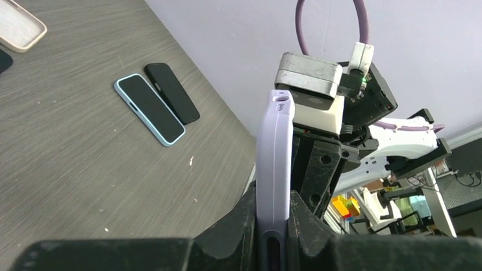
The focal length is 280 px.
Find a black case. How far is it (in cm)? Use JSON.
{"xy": [159, 73], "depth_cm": 61.9}
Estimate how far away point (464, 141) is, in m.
0.820
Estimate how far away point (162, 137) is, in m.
0.546
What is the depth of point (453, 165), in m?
0.935
